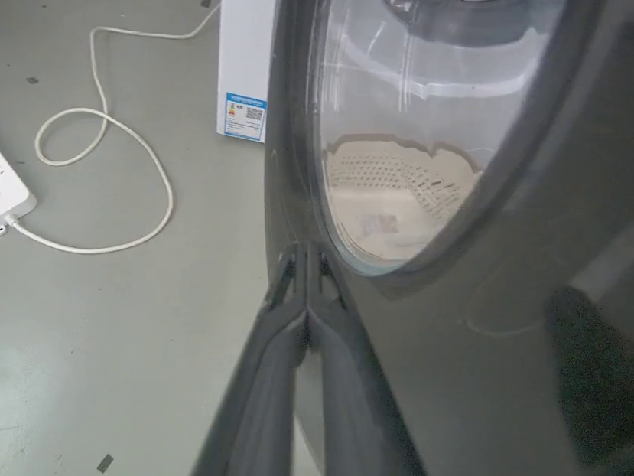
**Question:** Depth check: is point (x=44, y=308) in front of point (x=131, y=150) from the camera's point of view? Reply YES or NO.
**Answer:** YES

**Question:** Depth reading at point (x=64, y=469), in cm?
**Answer:** 48.2 cm

**Question:** How far is point (x=64, y=469) located from point (x=173, y=244), in cm?
**Answer:** 34.2 cm

**Question:** Point (x=123, y=67) and point (x=37, y=365): distance, in cm?
**Answer:** 57.7 cm

**Question:** Depth to point (x=37, y=365), please. Report lengths in cm.
**Answer:** 52.1 cm

**Question:** Relative to the camera, is point (x=123, y=67) nearer than point (x=214, y=262)? Reply YES or NO.
**Answer:** NO

**Question:** Need depth of point (x=173, y=244) from the camera. Report lengths in cm.
**Answer:** 63.1 cm

**Question:** How far is point (x=214, y=262) away from point (x=44, y=308), in cm?
**Answer:** 25.7 cm

